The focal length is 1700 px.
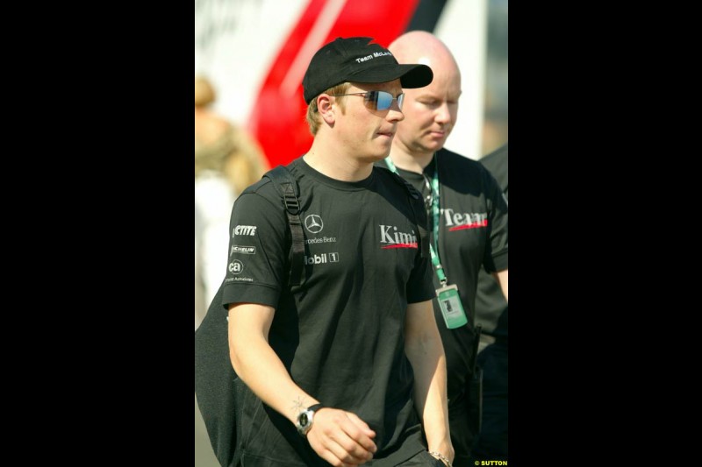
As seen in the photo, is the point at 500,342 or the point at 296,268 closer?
the point at 296,268

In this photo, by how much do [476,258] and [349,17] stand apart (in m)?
7.85

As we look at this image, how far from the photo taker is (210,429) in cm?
637

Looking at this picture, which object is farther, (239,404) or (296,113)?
(296,113)

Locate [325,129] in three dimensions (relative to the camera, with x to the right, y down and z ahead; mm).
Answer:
(-92, -371, 6051)

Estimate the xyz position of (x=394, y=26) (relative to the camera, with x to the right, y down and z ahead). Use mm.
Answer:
(416, -1982, 16312)

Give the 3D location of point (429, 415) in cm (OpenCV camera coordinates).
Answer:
(28, 66, 612)

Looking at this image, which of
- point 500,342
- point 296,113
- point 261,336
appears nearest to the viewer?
point 261,336

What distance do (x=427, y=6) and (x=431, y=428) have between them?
10.5 metres

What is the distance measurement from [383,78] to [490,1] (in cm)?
977

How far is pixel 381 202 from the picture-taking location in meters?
6.04

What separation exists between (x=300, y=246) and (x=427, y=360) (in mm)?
914

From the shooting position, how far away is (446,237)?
28.5 feet

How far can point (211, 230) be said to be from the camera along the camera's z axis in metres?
15.4

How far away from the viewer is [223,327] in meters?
6.19

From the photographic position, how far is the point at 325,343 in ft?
18.6

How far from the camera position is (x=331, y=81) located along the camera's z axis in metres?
5.96

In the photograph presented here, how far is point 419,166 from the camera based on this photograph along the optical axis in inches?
349

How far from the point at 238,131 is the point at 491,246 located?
7762mm

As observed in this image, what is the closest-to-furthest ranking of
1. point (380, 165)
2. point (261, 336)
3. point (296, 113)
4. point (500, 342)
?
point (261, 336)
point (380, 165)
point (500, 342)
point (296, 113)

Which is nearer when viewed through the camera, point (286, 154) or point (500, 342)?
point (500, 342)

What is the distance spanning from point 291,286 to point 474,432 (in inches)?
140

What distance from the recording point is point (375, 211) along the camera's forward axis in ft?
19.5
